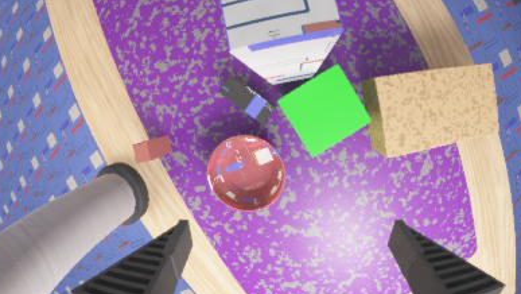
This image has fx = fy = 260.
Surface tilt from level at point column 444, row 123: 0°
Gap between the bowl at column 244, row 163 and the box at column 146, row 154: 6 centimetres
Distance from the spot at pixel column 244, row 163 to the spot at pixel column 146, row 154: 11 centimetres
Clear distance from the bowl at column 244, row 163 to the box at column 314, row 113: 3 centimetres
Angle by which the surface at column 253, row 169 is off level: 0°
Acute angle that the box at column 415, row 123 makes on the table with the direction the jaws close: 13°
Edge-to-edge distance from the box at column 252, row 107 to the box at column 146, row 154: 9 centimetres
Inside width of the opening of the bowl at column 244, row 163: 8 centimetres
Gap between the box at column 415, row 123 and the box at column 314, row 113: 1 centimetre
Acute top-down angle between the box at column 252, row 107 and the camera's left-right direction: 36°
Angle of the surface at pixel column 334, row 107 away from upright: 90°
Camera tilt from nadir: 13°
